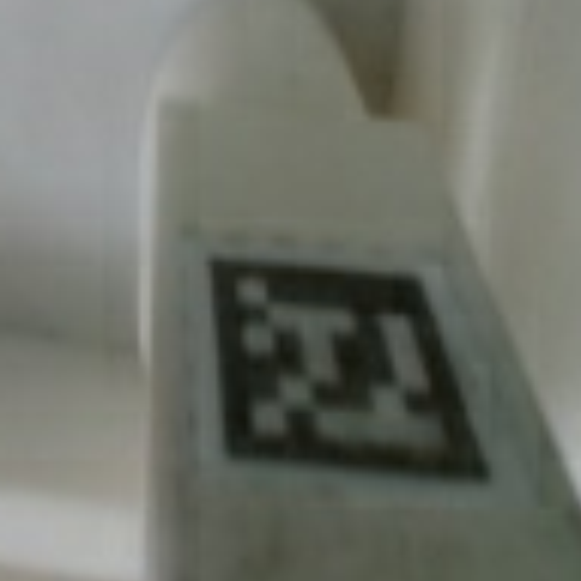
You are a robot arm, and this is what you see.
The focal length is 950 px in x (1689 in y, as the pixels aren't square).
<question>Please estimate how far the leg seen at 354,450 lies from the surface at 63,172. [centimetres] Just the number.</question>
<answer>7.3</answer>
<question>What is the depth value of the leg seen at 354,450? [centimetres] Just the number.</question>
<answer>7.4</answer>
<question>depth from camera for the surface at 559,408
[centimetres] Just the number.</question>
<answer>12.8</answer>
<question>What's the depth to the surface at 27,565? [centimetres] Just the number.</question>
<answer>12.1</answer>
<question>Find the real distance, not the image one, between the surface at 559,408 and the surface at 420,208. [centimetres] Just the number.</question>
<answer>3.7</answer>
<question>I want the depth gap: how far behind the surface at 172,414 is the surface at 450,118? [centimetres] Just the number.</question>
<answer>4.4</answer>
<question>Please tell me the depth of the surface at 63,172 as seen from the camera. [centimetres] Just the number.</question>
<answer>13.4</answer>
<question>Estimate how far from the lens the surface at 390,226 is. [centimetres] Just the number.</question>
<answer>9.7</answer>
